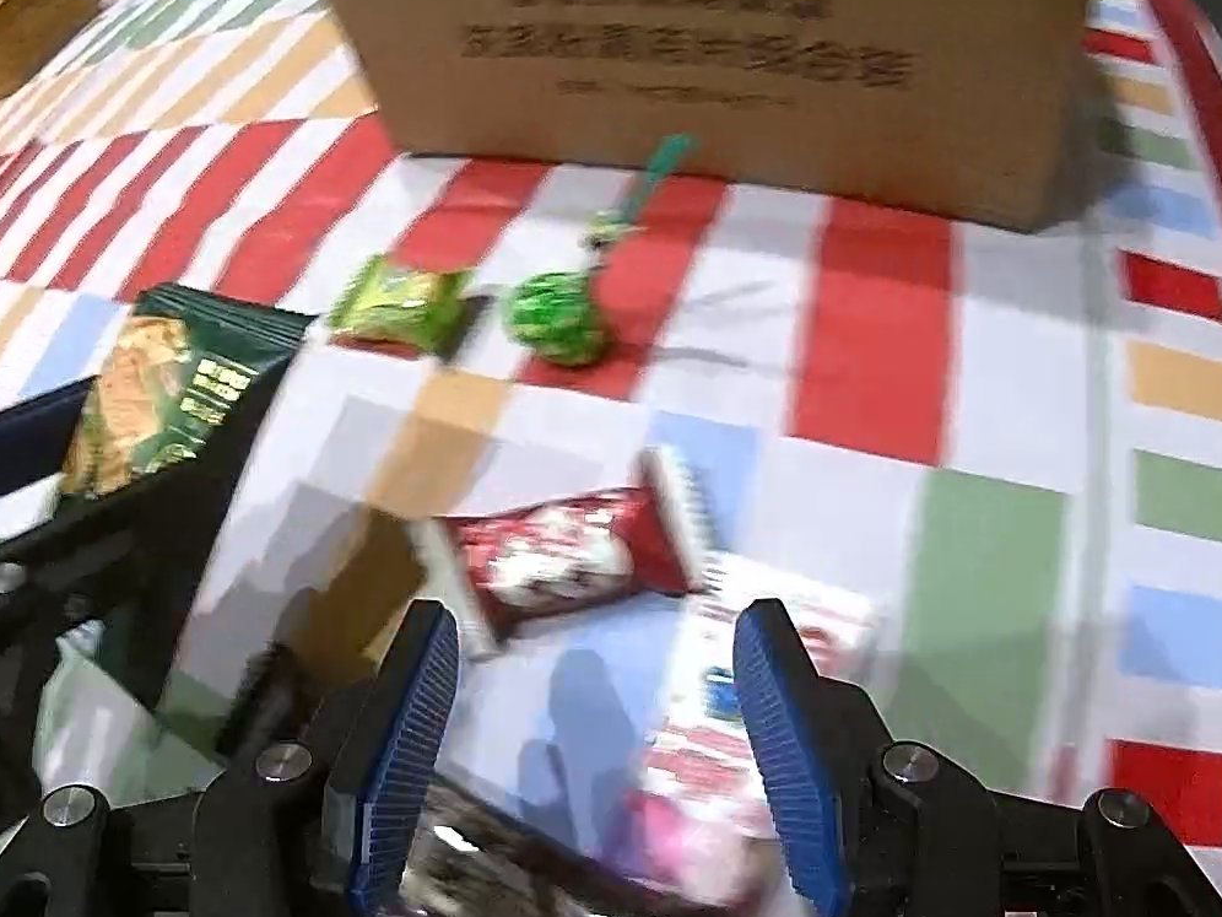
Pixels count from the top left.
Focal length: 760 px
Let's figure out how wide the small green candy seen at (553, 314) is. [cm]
2.4
